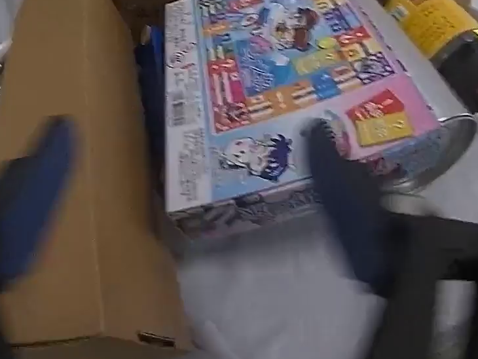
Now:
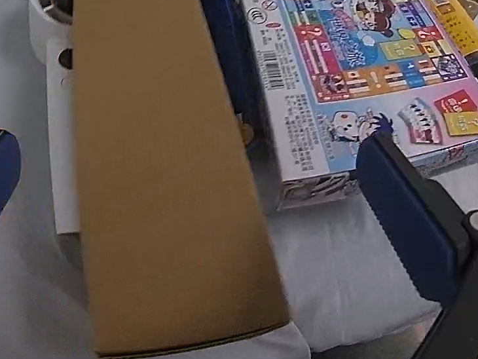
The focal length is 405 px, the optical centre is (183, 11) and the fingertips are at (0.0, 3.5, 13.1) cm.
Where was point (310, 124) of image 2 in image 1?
[202, 156]
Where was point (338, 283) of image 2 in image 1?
[301, 313]
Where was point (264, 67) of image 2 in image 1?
[171, 107]
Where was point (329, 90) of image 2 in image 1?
[228, 120]
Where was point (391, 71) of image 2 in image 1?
[301, 86]
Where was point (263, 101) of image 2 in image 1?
[165, 139]
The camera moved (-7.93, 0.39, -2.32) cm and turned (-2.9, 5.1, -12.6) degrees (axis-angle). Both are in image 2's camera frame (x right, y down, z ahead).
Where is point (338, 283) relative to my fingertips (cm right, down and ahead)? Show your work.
Match in image 1: (301, 313)
Lens distortion: too large to triangulate
Depth by eye: about 19.0 cm
Right of the camera: about 9.3 cm
Down from the camera: about 16.4 cm
Offset = (right, down, depth) - fingertips = (9.3, 16.4, 19.0) - (0.0, 3.5, 13.1) = (9.3, 12.9, 5.9) cm
Between the fingers? no
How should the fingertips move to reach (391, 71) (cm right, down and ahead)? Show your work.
Match in image 1: (301, 86)
Lens distortion: too large to triangulate
Depth by eye: about 19.1 cm
Right of the camera: about 10.9 cm
Down from the camera: about 3.1 cm
Offset = (right, down, depth) - fingertips = (10.9, 3.1, 19.1) - (0.0, 3.5, 13.1) = (10.9, -0.4, 6.0) cm
Between the fingers? no
